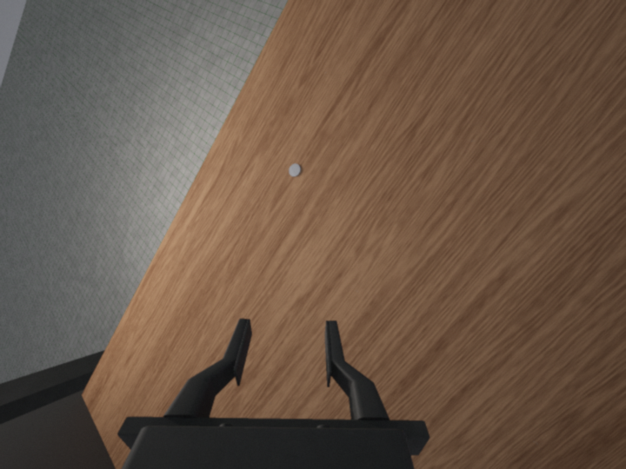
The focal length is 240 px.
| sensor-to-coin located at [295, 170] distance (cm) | 39 |
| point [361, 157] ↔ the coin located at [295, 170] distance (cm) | 11 |
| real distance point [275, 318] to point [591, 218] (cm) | 40 |
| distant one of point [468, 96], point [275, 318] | point [275, 318] |
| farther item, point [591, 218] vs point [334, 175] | point [334, 175] |
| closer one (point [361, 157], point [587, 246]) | point [587, 246] |
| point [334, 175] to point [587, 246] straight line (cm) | 29 |
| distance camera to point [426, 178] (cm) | 31 |
